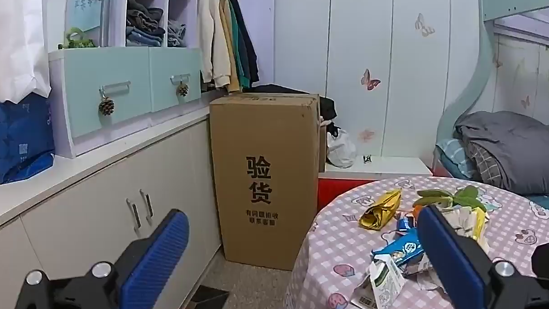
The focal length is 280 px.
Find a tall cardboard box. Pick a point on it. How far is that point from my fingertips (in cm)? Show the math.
Where the fingertips would meet: at (301, 203), depth ≈ 13.1 cm
Tall cardboard box: at (265, 137), depth ≈ 110.4 cm
Ahead = object depth - fingertip depth = 110.4 - 13.1 = 97.3 cm
Right of the fingertips ≈ -14.4 cm
Down from the fingertips ≈ -0.8 cm
Total distance = √(ahead² + right² + down²) = √(97.3² + (-14.4)² + (-0.8)²) = 98.4 cm
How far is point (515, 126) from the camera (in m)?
1.316
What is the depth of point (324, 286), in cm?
33.1
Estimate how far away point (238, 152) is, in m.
1.136
